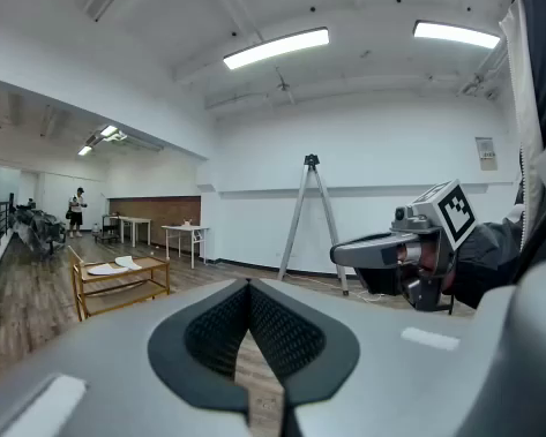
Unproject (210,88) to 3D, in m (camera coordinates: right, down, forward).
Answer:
(-1.075, -2.364, 2.484)

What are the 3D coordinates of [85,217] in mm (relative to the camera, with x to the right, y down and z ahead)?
(-6482, 190, 4059)

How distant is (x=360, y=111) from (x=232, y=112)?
2.44 meters

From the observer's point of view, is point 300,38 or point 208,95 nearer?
point 300,38

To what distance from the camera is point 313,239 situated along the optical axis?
293.3 centimetres

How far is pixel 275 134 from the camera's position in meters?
2.91

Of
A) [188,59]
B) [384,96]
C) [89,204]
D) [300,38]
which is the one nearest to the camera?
[300,38]

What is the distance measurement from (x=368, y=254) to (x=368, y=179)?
2787 mm

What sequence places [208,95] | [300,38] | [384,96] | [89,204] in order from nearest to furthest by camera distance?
1. [300,38]
2. [384,96]
3. [208,95]
4. [89,204]

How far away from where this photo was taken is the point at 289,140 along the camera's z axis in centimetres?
284.7

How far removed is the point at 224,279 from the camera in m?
2.66

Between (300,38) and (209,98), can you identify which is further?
(209,98)

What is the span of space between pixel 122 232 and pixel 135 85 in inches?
173.26

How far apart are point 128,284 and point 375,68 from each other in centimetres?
402.8

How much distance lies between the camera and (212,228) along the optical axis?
132.69 inches

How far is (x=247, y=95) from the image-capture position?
257.9 cm

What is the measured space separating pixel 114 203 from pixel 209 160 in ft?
16.65

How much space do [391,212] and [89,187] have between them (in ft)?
27.75

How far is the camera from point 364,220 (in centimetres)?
264.2

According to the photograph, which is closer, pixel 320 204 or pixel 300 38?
pixel 300 38

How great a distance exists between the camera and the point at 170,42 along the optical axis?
55.78 inches

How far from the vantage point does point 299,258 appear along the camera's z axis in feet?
9.93

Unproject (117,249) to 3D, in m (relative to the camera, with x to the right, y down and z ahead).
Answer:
(-3.789, 0.904, 3.293)
